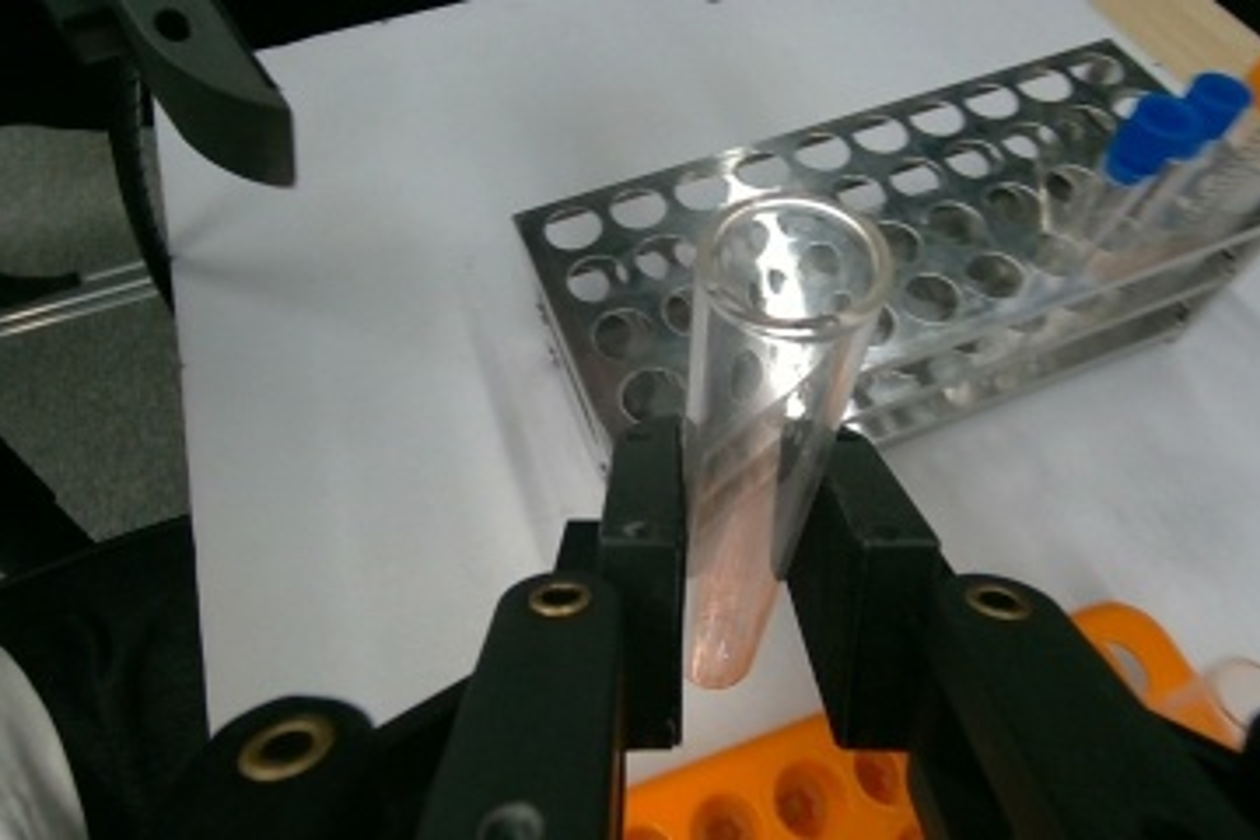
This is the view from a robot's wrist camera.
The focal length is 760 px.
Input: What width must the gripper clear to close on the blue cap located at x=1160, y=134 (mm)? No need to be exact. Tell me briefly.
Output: The blue cap located at x=1160, y=134: about 16 mm.
